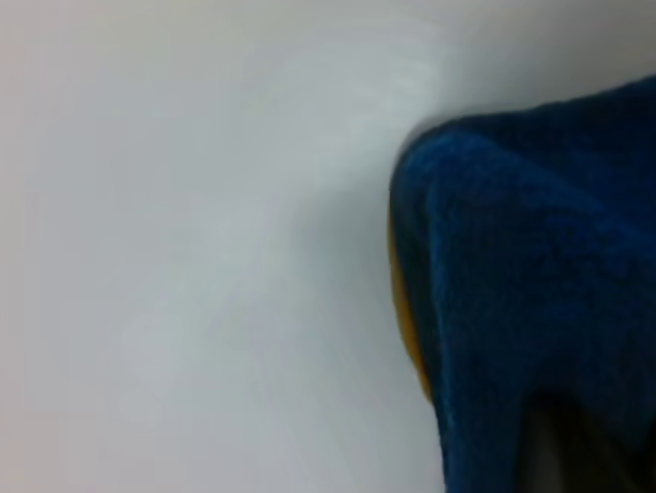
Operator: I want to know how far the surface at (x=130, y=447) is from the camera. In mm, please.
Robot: Close to 175 millimeters.
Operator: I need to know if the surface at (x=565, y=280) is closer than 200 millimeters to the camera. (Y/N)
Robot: Y.
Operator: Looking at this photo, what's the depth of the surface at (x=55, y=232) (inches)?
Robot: About 6.2 inches.
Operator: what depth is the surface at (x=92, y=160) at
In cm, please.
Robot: The depth is 15.2 centimeters.
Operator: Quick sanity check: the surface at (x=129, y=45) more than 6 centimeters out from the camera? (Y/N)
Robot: Y.
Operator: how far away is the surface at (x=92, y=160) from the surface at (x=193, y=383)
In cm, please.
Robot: About 5.8 centimeters.
